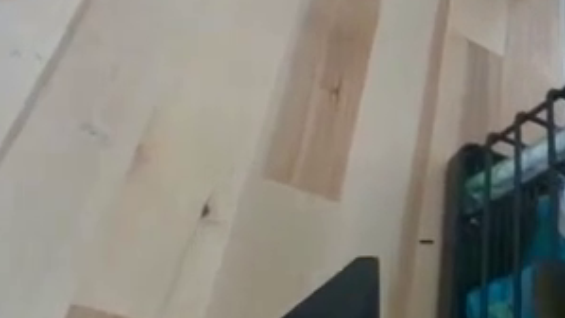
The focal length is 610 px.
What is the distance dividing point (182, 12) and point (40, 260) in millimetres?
128

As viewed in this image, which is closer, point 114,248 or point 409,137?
point 114,248

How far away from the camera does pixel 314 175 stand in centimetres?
28.8

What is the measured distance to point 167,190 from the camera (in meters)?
0.262

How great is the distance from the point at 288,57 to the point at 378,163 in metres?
0.069

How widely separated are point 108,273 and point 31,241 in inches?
1.11

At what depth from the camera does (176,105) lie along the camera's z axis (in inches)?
11.04

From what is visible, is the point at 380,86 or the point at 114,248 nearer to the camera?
the point at 114,248

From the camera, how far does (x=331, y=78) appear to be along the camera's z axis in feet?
1.035

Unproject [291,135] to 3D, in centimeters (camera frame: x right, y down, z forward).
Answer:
(0.6, -1.1, 29.3)

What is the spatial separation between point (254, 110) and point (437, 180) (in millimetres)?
100

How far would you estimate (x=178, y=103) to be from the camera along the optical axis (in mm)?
281

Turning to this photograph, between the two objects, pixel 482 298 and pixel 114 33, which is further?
pixel 114 33

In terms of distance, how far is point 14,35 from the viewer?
0.269m

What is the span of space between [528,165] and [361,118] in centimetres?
8.9

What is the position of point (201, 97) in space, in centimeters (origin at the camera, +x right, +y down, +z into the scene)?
(-3.4, -2.7, 28.5)

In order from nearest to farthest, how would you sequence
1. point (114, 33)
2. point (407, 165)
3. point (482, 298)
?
1. point (482, 298)
2. point (114, 33)
3. point (407, 165)

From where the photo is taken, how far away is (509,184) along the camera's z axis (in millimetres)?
270

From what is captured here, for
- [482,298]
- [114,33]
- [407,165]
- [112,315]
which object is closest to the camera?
[112,315]

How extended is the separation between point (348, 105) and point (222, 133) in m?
0.068

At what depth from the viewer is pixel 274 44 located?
1.023 ft

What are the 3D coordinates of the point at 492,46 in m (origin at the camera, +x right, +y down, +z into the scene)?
(0.132, -0.071, 0.370)

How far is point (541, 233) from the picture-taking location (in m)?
0.239
